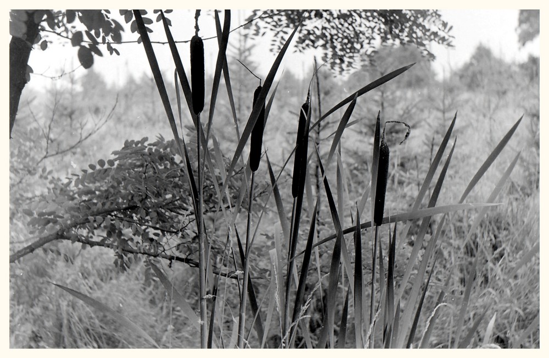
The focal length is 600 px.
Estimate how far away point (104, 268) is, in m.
1.63
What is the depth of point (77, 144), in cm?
162.9
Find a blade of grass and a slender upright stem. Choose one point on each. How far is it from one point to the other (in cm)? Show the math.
Blade of grass: at (416, 253), depth ~ 132.0 cm
Slender upright stem: at (201, 240), depth ~ 123.5 cm
Gap across the image ~ 46.5 cm
Depth gap = 132.0 - 123.5 = 8.5 cm
Total distance = sqrt(gap across the image**2 + depth gap**2) = sqrt(46.5**2 + 8.5**2) = 47.3 cm
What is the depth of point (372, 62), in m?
1.68
